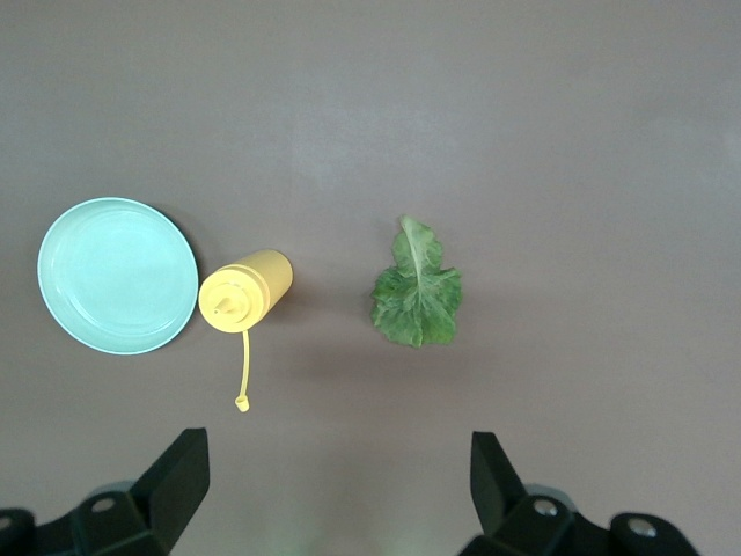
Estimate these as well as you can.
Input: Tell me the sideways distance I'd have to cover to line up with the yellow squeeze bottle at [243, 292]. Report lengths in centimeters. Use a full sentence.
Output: Centering the tool tip on the yellow squeeze bottle at [243, 292] calls for a sideways translation of 10.6 centimeters to the left.
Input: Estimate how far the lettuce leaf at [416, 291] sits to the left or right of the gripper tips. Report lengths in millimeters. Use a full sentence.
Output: Relative to the jaws, the side-to-side position of the lettuce leaf at [416, 291] is 68 millimeters to the right.
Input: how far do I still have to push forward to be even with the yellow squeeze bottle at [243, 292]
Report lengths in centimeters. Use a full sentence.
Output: The forward offset of the yellow squeeze bottle at [243, 292] from the gripper's fingertips along the tool axis is 25.3 centimeters.
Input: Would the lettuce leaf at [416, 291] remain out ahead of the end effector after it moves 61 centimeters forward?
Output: Nope
